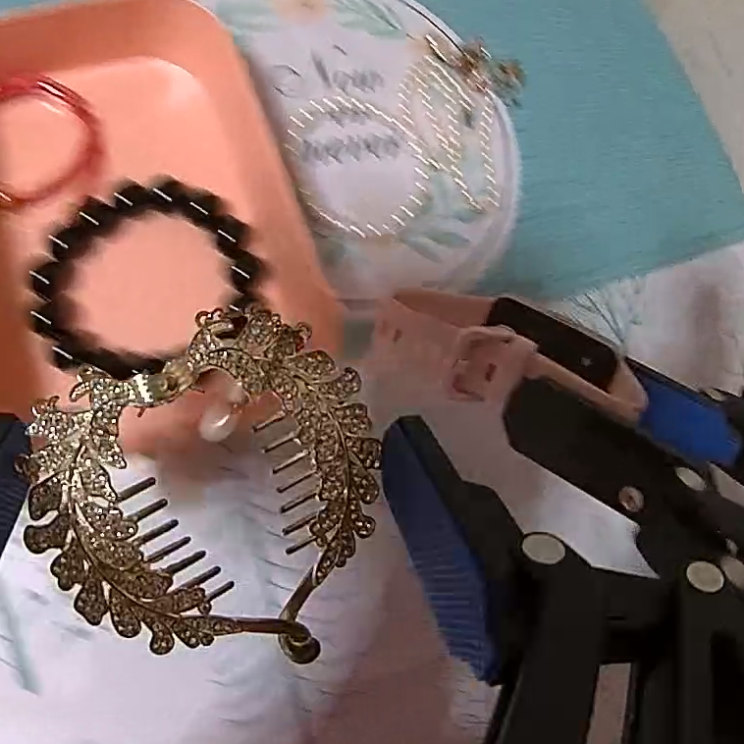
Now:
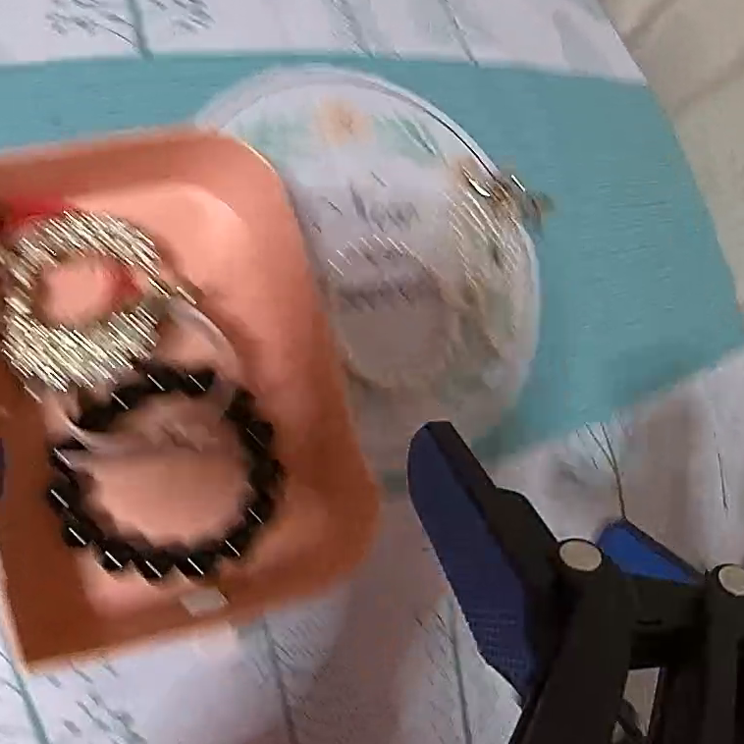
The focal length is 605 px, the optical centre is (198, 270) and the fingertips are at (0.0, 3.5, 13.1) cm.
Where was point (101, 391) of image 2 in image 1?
[72, 217]
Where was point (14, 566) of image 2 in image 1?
out of view
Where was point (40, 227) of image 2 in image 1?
[11, 94]
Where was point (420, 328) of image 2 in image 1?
[390, 181]
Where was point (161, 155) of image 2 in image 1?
[118, 19]
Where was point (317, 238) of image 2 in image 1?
[279, 98]
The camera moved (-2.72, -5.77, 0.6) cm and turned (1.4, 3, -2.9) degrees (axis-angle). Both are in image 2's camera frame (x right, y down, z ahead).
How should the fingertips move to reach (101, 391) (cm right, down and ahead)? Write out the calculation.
Match in image 1: (72, 217)
Lens distortion: small
Corrected for the turn = (72, 217) rotated by (-1.4, -3, 2.9) degrees = (41, 224)
Disparity in y = 224 − 391 = -167 px
Pixels from centre = 224 − 270 = -46 px
Depth = (focal length × move down − pixels from centre × move ahead) ÷ disparity = (605 × (-5.77) − (-46) × 0.6) ÷ (-167) = (-3490.85 − (-27.6)) ÷ (-167) = -3463.25 ÷ (-167) = 20.7 cm
Right of the camera = (x − centre x) × depth ÷ focal length = (101 − 198) × 20.7 ÷ 605 = -3.3 cm
Down from the camera = (y − centre y) × depth ÷ focal length = (391 − 270) × 20.7 ÷ 605 = 4.1 cm
Offset = (right, down, depth) − fingertips = (-3.3, 4.1, 20.7) − (0.0, 3.5, 13.1) = (-3.3, 0.6, 7.6) cm
Would closing now pinch that exact spot? no
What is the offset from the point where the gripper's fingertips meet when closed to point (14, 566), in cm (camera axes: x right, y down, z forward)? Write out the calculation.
Match in image 1: out of view, so can't triangulate
Depth ≈ 17.6 cm
Right of the camera ≈ -6.1 cm
Down from the camera ≈ 9.8 cm
Offset = (right, down, depth) − fingertips = (-6.1, 9.8, 17.6) − (0.0, 3.5, 13.1) = (-6.1, 6.3, 4.5) cm
Would closing now pinch that exact spot? no
